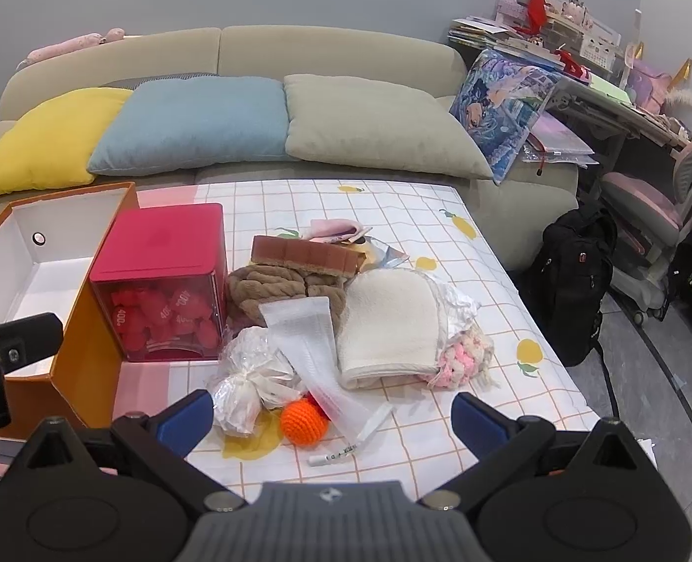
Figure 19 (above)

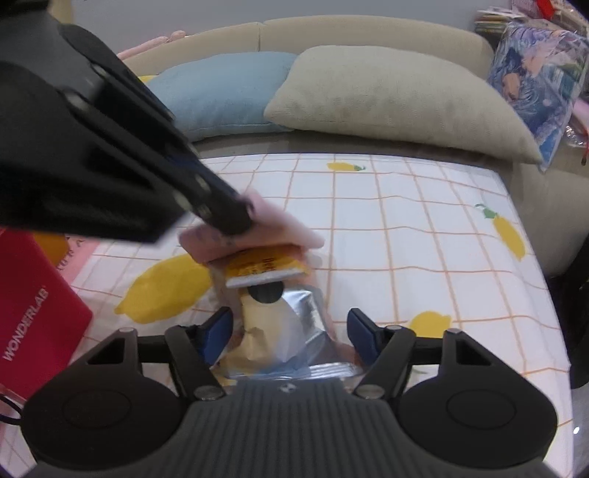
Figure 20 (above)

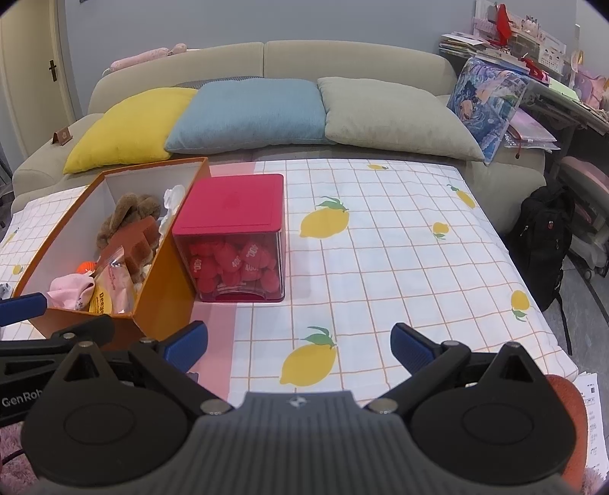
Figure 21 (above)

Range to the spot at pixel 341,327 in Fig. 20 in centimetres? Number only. 17.6
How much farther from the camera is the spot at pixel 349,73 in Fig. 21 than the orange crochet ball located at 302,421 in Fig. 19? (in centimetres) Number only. 82.4
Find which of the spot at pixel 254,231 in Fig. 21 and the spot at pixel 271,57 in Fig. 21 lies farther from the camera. spot at pixel 271,57 in Fig. 21
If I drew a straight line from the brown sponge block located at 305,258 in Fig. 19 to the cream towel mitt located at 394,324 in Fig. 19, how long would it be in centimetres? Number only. 12.0
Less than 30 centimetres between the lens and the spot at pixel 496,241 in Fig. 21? no
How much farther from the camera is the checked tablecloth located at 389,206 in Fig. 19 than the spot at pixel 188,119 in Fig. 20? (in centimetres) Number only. 23.2
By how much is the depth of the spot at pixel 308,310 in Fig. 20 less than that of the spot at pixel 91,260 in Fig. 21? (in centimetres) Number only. 25.7
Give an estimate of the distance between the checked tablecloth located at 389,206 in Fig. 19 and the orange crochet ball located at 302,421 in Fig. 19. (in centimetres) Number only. 44.8
